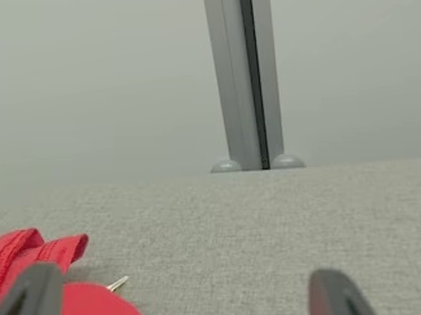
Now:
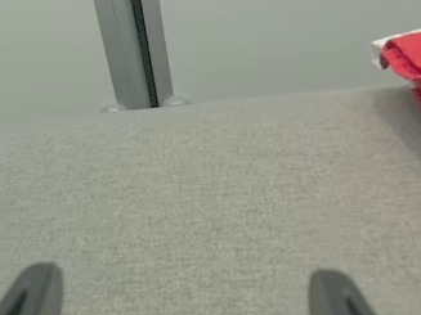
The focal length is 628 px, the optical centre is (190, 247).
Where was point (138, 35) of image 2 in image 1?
[253, 96]
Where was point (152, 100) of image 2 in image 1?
[264, 160]
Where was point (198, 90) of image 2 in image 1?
[308, 148]
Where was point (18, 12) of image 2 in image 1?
[145, 74]
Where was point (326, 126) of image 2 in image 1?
out of view
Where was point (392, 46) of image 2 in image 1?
out of view
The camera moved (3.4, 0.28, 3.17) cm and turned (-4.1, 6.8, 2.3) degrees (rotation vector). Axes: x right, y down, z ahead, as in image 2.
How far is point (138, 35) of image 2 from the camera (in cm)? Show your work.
In image 1: (253, 96)
Lens distortion: small
With the camera's turn undone = (253, 96) rotated by (4.1, -6.8, -2.3) degrees = (172, 47)
Parallax in x = 172 - 138 = 34 px
Pixels from centre = 172 - 190 = -18 px
Depth = (focal length · move right - pixels from centre · move ahead) / parallax = (628 · 3.4 - (-18) · 3.17) / 34 = (2135.2 - (-57.06)) / 34 = 2192.26 / 34 = 64.5 cm
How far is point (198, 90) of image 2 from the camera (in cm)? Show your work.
In image 1: (308, 148)
Lens distortion: small
With the camera's turn undone = (308, 148) rotated by (4.1, -6.8, -2.3) degrees = (228, 100)
Parallax in x = 228 - 198 = 30 px
Pixels from centre = 228 - 190 = 38 px
Depth = (focal length · move right - pixels from centre · move ahead) / parallax = (628 · 3.4 - 38 · 3.17) / 30 = (2135.2 - 120.46) / 30 = 2014.74 / 30 = 67.2 cm
